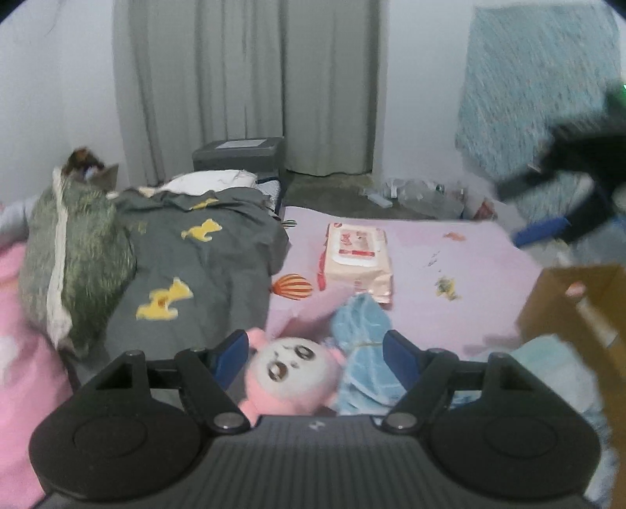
Query: Does the gap between the lens and the green fuzzy pillow at (74, 259) exceed 0.2m?
Result: yes
Query: Does the gap between the lens and point (136, 144) exceed 4m?
Result: no
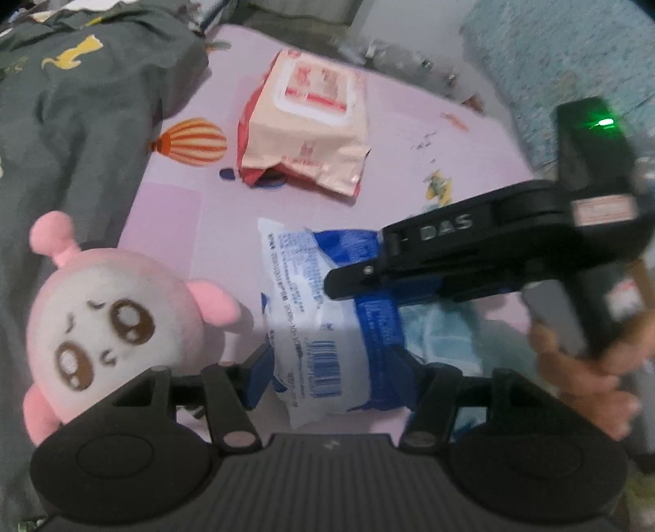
Query: Does the gap between the lens and the pink bed sheet at (409, 163) exceed 0.6m?
Result: no
Query: Does the gap between the lens and point (206, 226) exceed 0.12m?
Result: yes
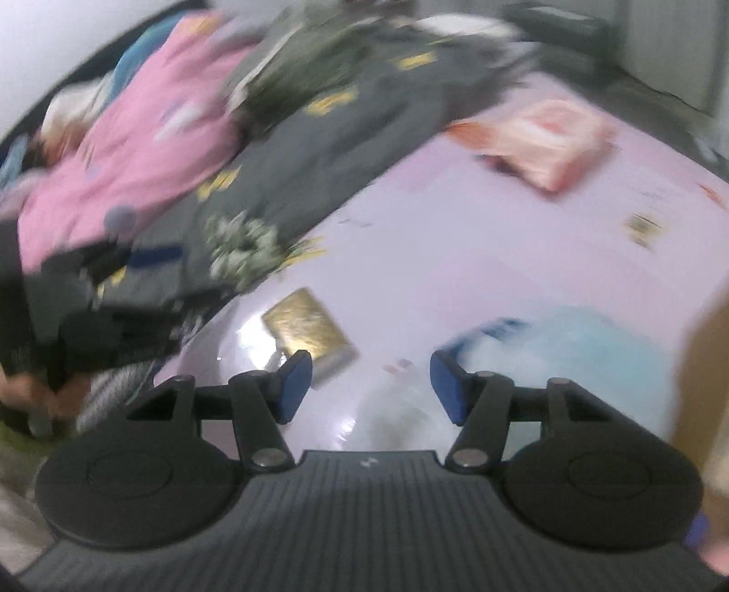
Query: Does the gap between the lens and point (464, 257) exceed 0.2m?
Result: yes
Query: Does the gap between the lens and point (362, 183) exceed 0.8m?
Result: no
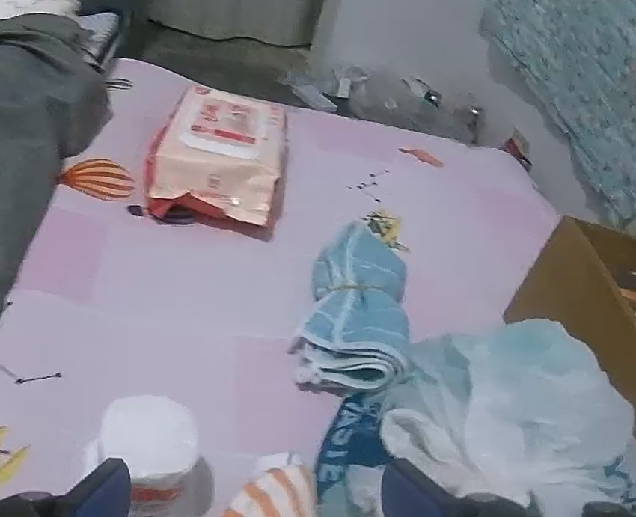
Query: Does the gap between the lens and the blue towel at (355, 307) exceed 0.93m?
Result: no
Query: Does the gap between the lens and the bed at (175, 293) exceed 0.2m?
Result: yes
